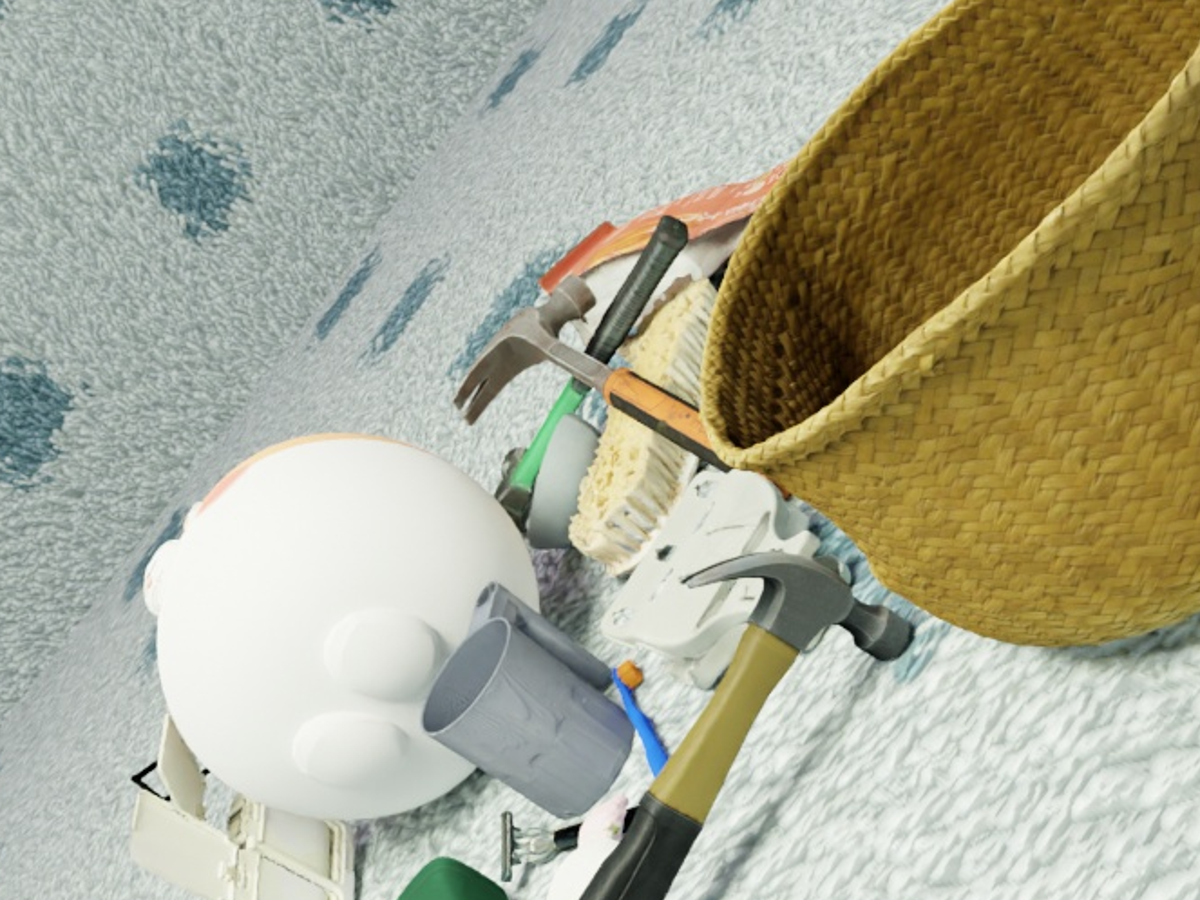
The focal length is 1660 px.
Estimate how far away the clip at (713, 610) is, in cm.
96.1
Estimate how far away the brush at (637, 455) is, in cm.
121.1
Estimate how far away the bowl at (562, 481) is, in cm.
124.7
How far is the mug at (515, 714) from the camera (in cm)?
102.3
